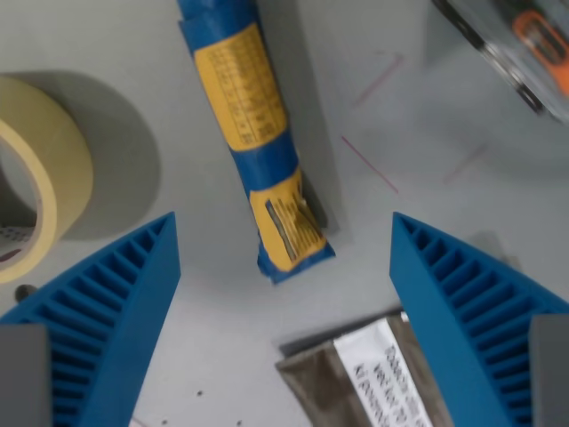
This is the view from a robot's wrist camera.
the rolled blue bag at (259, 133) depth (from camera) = 24.9 cm.
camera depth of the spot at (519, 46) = 24.8 cm.
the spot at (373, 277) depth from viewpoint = 31.9 cm.
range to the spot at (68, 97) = 27.8 cm.
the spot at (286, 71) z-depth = 27.0 cm.
